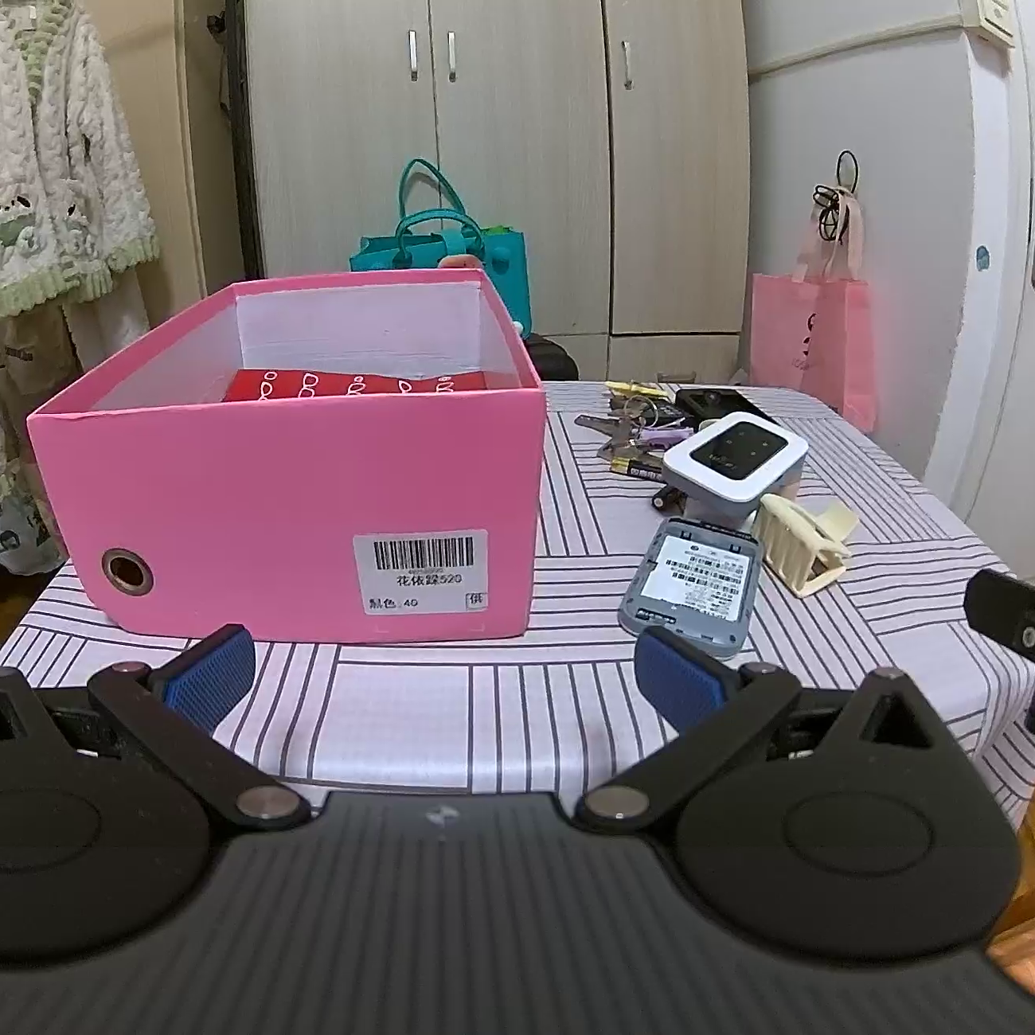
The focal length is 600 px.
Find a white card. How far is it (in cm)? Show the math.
Position in the image: (437, 572)
Edges: (358, 576), (487, 570)
Size in the image = √((487 - 358)² + (576 - 570)²) = 129 px
Actual size ≈ 5.1 cm
Distance from the camera = focal length × actual size / size in the image = 600 × 5.1 / 129 = 23.7 cm
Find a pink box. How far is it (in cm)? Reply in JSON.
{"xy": [198, 512], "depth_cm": 21.7}
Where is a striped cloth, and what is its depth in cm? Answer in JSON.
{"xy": [543, 709], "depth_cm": 21.7}
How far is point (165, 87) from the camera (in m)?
0.962
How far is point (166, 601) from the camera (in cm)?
24.3
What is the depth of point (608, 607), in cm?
26.7
